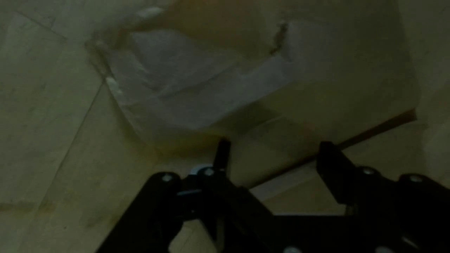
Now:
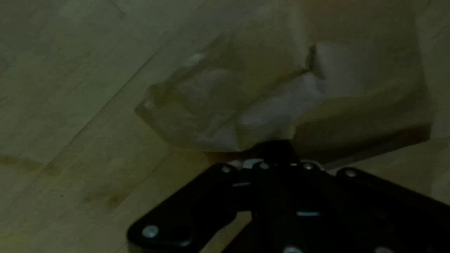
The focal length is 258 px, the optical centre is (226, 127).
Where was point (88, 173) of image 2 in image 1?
[82, 201]
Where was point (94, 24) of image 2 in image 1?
[38, 56]
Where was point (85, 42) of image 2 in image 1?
[36, 77]
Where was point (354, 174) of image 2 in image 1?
on the gripper
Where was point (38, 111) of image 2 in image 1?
[14, 155]
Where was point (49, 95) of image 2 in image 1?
[19, 137]
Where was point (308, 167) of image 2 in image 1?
on the gripper
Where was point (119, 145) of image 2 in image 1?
[103, 168]
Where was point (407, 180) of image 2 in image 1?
[408, 131]
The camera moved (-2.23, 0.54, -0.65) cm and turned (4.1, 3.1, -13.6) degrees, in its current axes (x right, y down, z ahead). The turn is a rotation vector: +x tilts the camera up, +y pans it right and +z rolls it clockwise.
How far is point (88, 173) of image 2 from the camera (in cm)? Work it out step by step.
In image 1: (82, 201)
Lens distortion: small
Without the rotation = (82, 201) rotated by (-4.1, -3.1, 13.6) degrees = (44, 184)
Shift in x = 44 - 88 = -44 px
Pixels from centre = 44 - 226 = -182 px
Depth = (focal length × move right - pixels from centre × move ahead) / shift = (258 × (-2.23) - (-182) × (-0.65)) / (-44) = (-575.34 - 118.3) / (-44) = -693.64 / (-44) = 15.8 cm
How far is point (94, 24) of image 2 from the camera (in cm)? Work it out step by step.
In image 1: (38, 56)
Lens distortion: small
Without the rotation = (38, 56) rotated by (-4.1, -3.1, 13.6) degrees = (41, 29)
Shift in x = 41 - 94 = -53 px
Pixels from centre = 41 - 226 = -185 px
Depth = (focal length × move right - pixels from centre × move ahead) / shift = (258 × (-2.23) - (-185) × (-0.65)) / (-53) = (-575.34 - 120.25) / (-53) = -695.59 / (-53) = 13.1 cm
